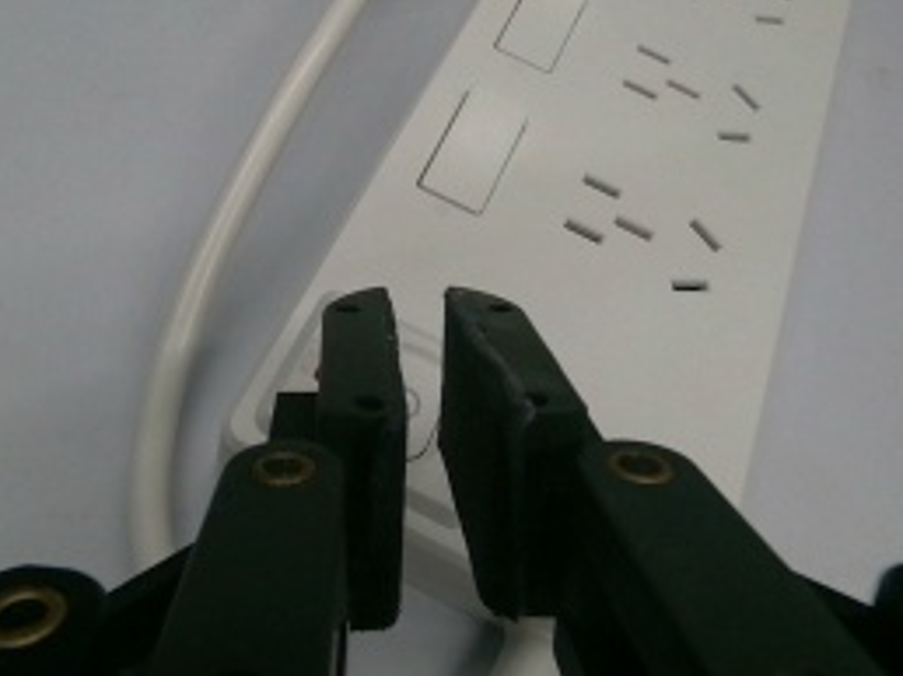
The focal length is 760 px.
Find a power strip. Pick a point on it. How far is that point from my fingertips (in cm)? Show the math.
Where the fingertips would meet: at (432, 360), depth ≈ 11.2 cm
Power strip: at (589, 187), depth ≈ 15.5 cm
Ahead = object depth - fingertip depth = 15.5 - 11.2 = 4.3 cm
Right of the fingertips ≈ 3.6 cm
Down from the fingertips ≈ -3.5 cm
Distance = sqrt(ahead^2 + right^2 + down^2) = sqrt(4.3^2 + 3.6^2 + (-3.5)^2) = 6.6 cm
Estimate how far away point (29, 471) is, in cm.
13.7
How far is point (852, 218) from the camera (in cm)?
19.6
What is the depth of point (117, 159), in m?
0.168
